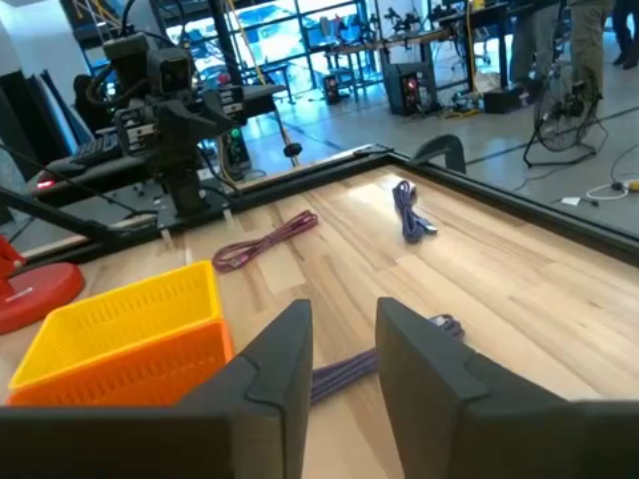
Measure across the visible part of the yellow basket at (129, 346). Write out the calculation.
True size ≈ 14.8 cm
Edges: (11, 390), (222, 320)
Size in the image = sqrt((222 - 11)^2 + (390 - 320)^2) = 222 px
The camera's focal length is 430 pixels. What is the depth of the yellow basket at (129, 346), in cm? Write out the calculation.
Distance = focal length * true size / size in the image = 430 * 14.8 / 222 = 28.7 cm
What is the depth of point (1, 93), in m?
5.017
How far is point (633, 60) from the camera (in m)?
4.481
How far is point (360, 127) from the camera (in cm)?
513.3
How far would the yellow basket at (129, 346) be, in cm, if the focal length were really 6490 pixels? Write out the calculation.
Distance = focal length * true size / size in the image = 6490 * 14.8 / 222 = 432.7 cm
